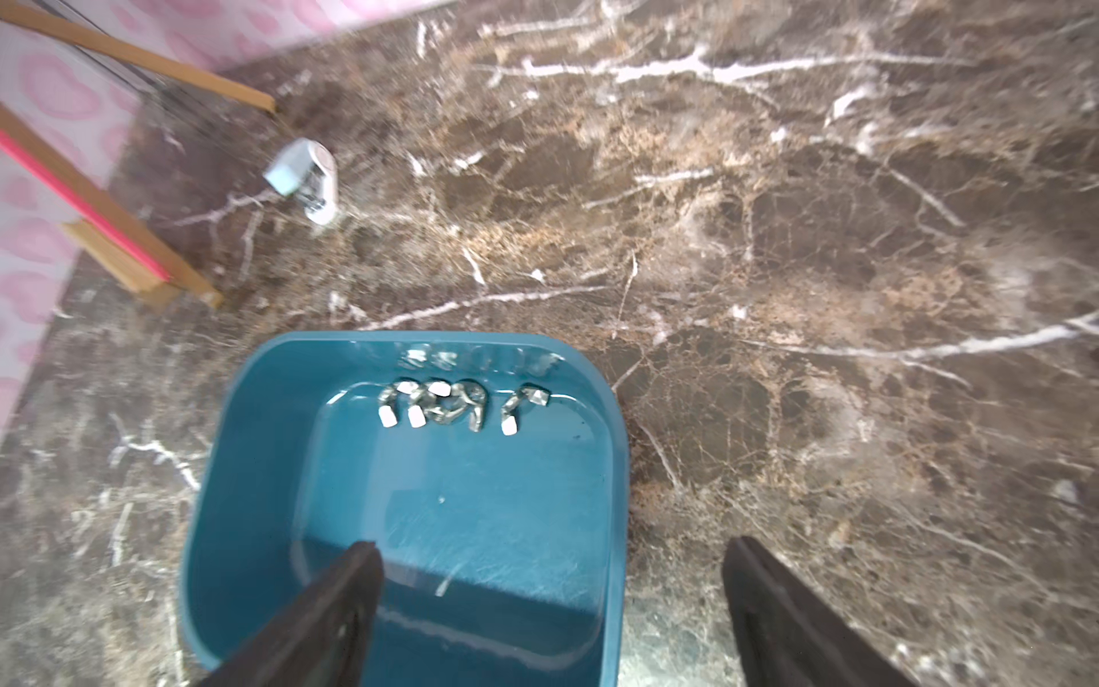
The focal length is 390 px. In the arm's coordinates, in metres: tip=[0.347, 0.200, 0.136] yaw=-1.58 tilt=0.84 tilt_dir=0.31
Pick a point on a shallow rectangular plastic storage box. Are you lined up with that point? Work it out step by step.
Shallow rectangular plastic storage box: pixel (494, 516)
Spot straight below the gripper: (623, 520)
Error right in the picture ~ -0.075 m
Error up in the picture ~ 0.000 m
Picture right, in the arm's axes = (cos(yaw), sin(yaw)) = (cos(-1.58), sin(-1.58)) = (-0.009, -1.000)
Picture up, in the arm's axes = (-sin(yaw), cos(yaw)) = (1.000, -0.009)
Move = error right * picture right + error up * picture up = -0.075 * (-0.009, -1.000) + 0.000 * (1.000, -0.009) = (0.001, 0.075) m
Target = tip + move = (0.347, 0.200) + (0.001, 0.075) = (0.348, 0.275) m
Distance to move = sqrt(0.001**2 + 0.075**2) = 0.075 m
Lined up (within 0.02 m)? 0.075 >= 0.02, so no
